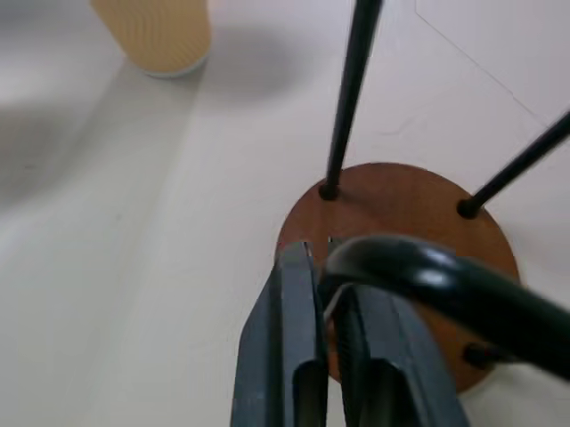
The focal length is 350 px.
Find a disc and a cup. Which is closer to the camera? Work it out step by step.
Disc: at (385, 197), depth ≈ 15.9 cm
Cup: at (163, 35), depth ≈ 18.9 cm
Comparison: 15.9 < 18.9
Closer: disc
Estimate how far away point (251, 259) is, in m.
0.164
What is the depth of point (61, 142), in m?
0.199
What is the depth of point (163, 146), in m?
0.197
